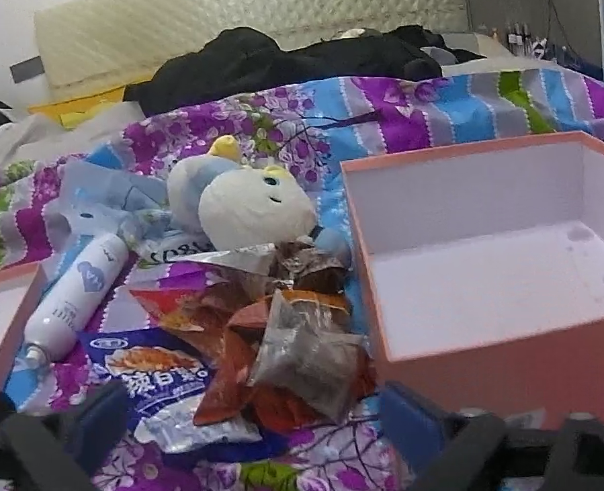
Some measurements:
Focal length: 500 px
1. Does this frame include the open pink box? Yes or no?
Yes
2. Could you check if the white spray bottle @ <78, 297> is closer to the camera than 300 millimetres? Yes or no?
No
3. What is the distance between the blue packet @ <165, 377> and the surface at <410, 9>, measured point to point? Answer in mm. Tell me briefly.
About 1931 millimetres apart.
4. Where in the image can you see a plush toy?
<252, 203>
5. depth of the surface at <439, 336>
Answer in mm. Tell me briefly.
436 millimetres from the camera.
